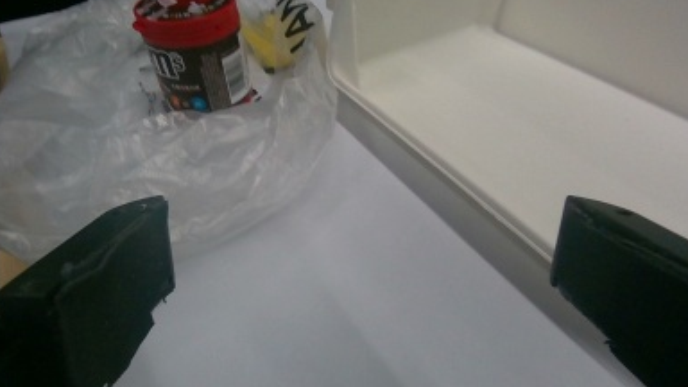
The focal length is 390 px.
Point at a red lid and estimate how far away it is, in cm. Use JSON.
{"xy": [194, 25], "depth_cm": 23.0}
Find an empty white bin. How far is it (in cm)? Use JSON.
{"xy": [520, 124], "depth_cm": 26.8}
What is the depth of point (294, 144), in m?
0.201
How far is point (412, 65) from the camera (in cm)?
32.2
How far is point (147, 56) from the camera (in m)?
0.342
